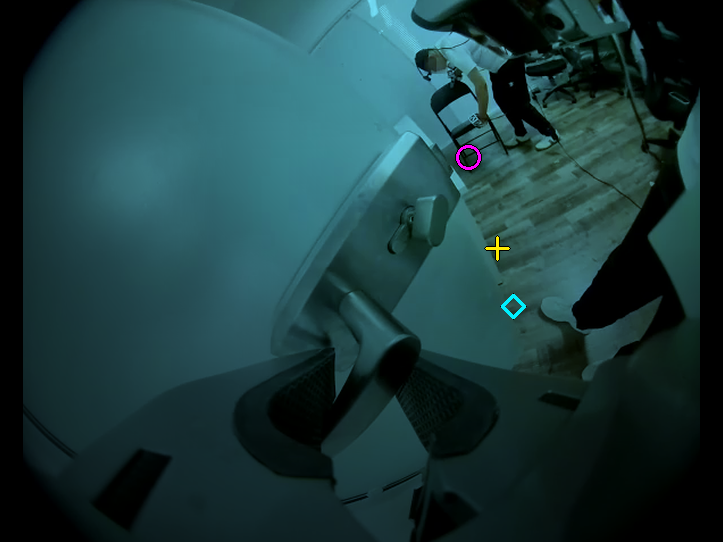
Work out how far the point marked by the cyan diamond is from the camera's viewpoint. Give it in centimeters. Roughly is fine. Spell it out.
eighty centimetres
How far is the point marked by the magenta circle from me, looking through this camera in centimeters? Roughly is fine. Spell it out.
one hundred sixty-two centimetres
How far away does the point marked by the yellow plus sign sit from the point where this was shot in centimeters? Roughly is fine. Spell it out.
one hundred one centimetres
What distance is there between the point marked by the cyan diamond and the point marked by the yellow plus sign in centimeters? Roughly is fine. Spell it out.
forty-three centimetres
